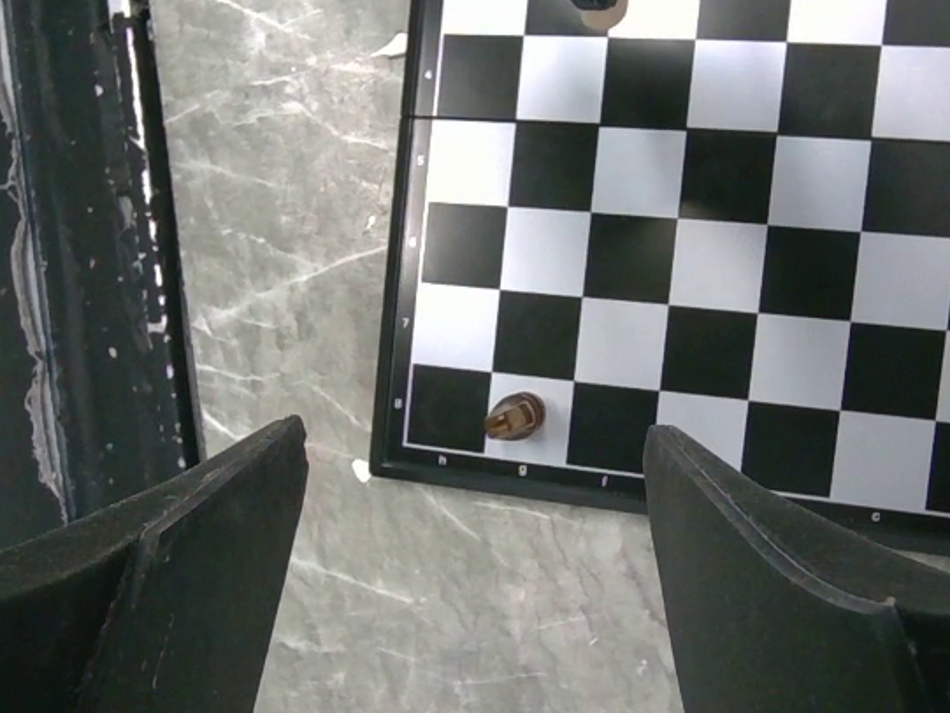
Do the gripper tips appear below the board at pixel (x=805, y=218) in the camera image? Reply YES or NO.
YES.
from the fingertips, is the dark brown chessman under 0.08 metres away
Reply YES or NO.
NO
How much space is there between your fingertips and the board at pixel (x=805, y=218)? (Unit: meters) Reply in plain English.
0.176 metres.
